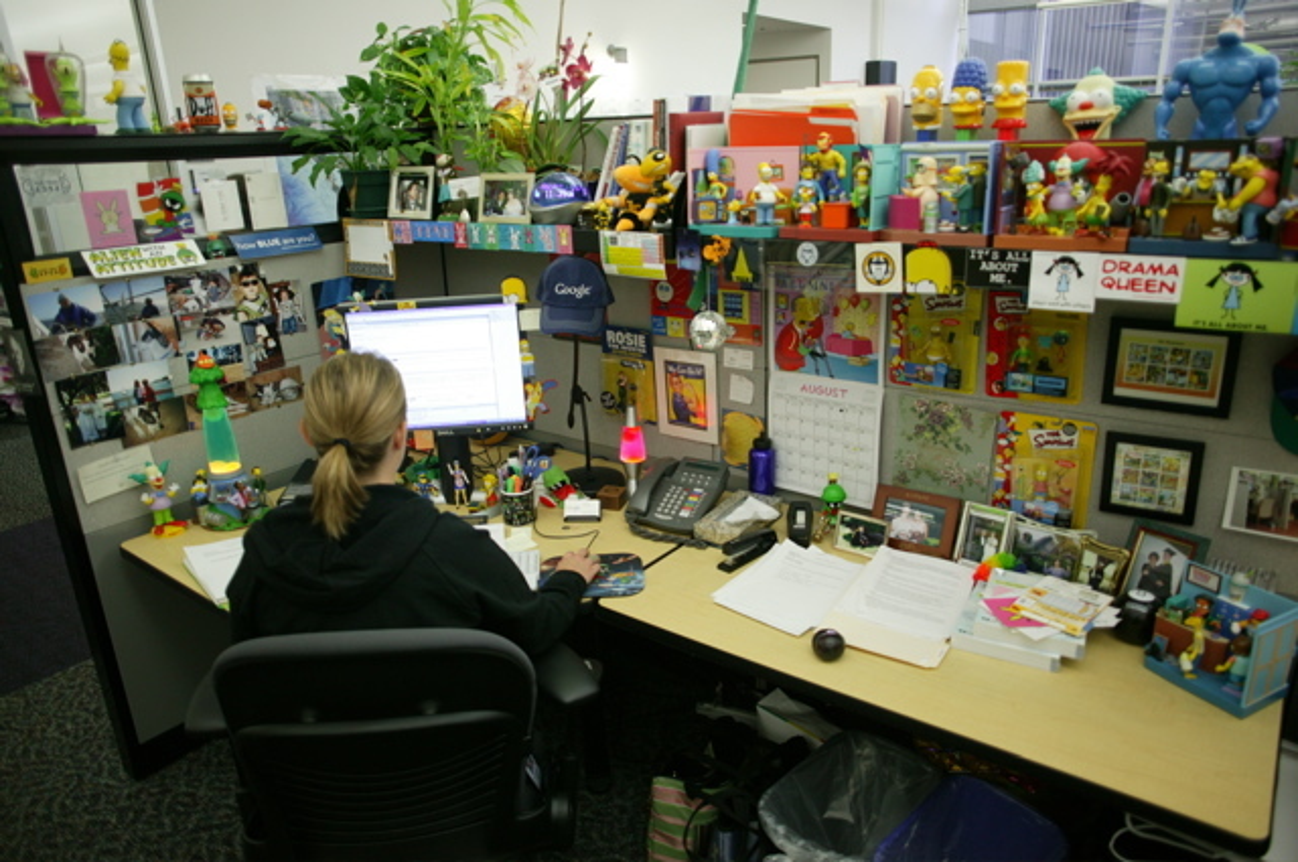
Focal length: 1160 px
**Compute the norm of the vector from the small statue figurine at (126, 92) to the desk telephone at (676, 493).
1: 2.4 ft 2: 5.1 ft**
2

**Which is closer: the toy on top shelf at (1096, 106), the desk telephone?
1: the desk telephone 2: the toy on top shelf**
2

**What's the distance between the toy on top shelf at (1096, 106) and the computer monitor at (449, 366)?
1: 3.3 ft 2: 2.1 ft 3: 5.1 ft 4: 1.3 ft**
3

**For my lab report, what is the width of the toy on top shelf at (1096, 106)?
1: 0.5 ft 2: 0.9 ft**
1

